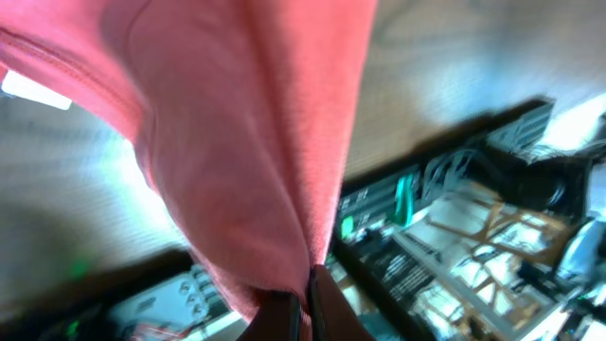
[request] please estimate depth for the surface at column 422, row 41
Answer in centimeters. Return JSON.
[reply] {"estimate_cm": 33.7}
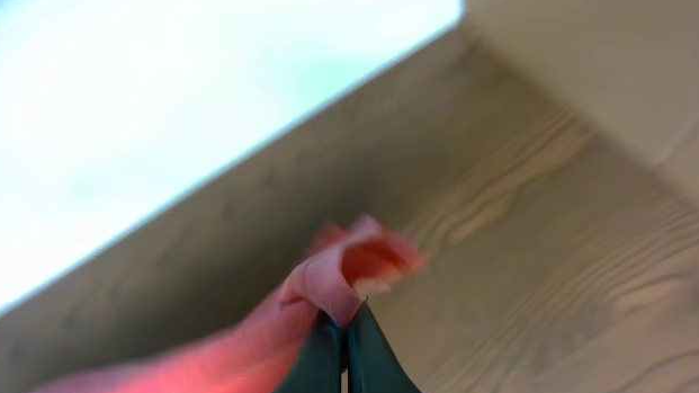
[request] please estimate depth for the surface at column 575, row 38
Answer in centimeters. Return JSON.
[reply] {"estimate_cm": 47.0}
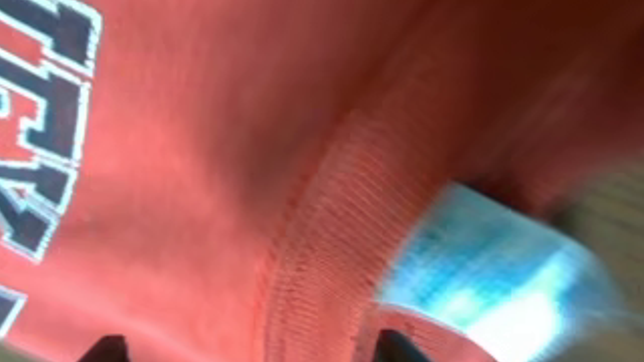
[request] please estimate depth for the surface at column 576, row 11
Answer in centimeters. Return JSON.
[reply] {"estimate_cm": 15.4}
